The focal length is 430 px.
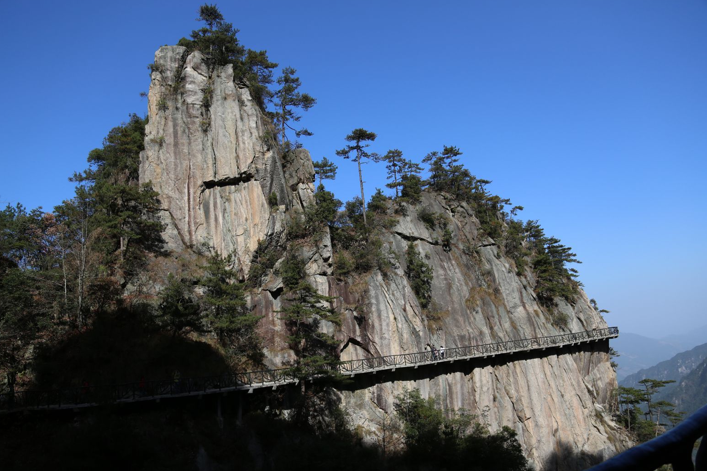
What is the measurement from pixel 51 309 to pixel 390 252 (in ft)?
78.8

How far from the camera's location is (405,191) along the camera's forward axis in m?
45.5

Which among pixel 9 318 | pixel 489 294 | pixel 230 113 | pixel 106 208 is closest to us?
pixel 9 318

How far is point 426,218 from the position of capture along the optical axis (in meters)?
43.0

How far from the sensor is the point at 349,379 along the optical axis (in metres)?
27.3

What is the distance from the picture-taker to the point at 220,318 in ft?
83.6

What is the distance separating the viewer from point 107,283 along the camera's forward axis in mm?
25360

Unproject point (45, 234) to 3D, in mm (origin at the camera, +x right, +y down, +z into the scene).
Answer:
(-21321, -89, 29343)

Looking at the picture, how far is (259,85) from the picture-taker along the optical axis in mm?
38358

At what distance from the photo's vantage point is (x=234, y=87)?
1433 inches

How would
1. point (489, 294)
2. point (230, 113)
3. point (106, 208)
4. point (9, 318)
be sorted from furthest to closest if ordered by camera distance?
point (489, 294)
point (230, 113)
point (106, 208)
point (9, 318)

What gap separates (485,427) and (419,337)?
7968 mm

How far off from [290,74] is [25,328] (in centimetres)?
3125

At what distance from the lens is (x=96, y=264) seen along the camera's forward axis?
26.5 meters

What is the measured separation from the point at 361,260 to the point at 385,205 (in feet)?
34.3

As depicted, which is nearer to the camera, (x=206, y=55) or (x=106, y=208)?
(x=106, y=208)

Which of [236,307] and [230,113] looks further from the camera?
[230,113]

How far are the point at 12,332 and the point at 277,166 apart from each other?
68.9 feet

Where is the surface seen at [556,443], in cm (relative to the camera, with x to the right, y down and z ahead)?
(1773, 1822, 3725)

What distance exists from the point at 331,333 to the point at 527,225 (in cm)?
4304

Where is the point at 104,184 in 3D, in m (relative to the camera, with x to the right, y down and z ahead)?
(-18.01, -3.66, 30.68)

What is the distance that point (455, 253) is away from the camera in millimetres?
43715

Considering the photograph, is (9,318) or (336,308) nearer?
(9,318)
